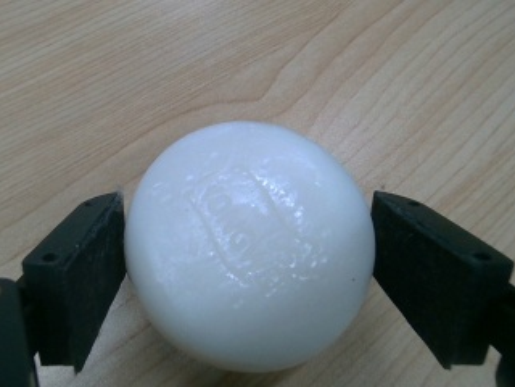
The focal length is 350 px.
Prompt: What does the round white soap bar measure across in millimetres? Return JSON.
Response: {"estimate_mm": 55}

